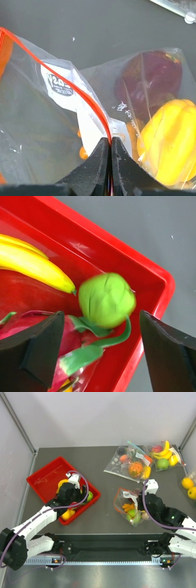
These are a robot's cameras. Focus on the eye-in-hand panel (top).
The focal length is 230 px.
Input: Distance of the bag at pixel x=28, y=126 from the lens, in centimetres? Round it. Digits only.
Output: 34
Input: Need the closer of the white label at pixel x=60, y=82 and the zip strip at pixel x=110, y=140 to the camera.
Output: zip strip
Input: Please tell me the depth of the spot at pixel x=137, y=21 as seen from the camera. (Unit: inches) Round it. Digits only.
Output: 14
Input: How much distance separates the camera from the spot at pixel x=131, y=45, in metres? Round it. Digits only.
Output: 0.35
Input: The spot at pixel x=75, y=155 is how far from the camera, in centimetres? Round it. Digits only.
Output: 32
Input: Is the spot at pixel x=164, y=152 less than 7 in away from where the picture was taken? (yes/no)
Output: no
